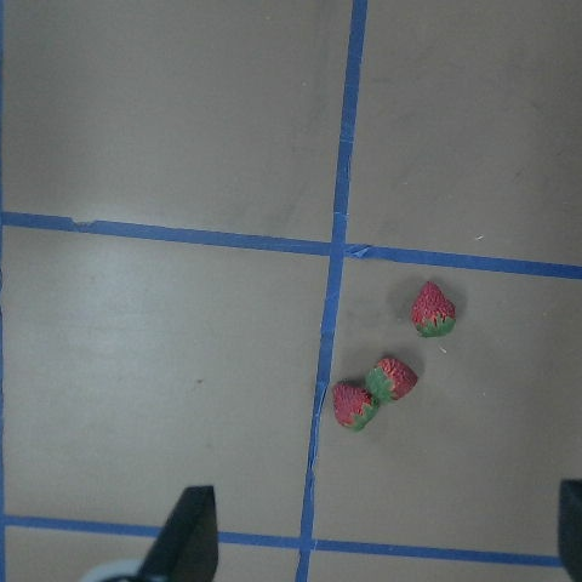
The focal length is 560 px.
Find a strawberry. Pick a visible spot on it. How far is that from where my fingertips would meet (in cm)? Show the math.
Where the fingertips would meet: at (384, 495), depth ~ 16.0 cm
Strawberry: at (432, 314), depth ~ 39.2 cm
Forward = object depth - fingertip depth = 39.2 - 16.0 = 23.2 cm
Right of the fingertips ~ 5.1 cm
Down from the fingertips ~ -4.3 cm
Total distance = sqrt(forward**2 + right**2 + down**2) = sqrt(23.2**2 + 5.1**2 + (-4.3)**2) = 24.1 cm
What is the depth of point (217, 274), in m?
0.410
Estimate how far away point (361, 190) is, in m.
0.401
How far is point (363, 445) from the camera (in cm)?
44.0
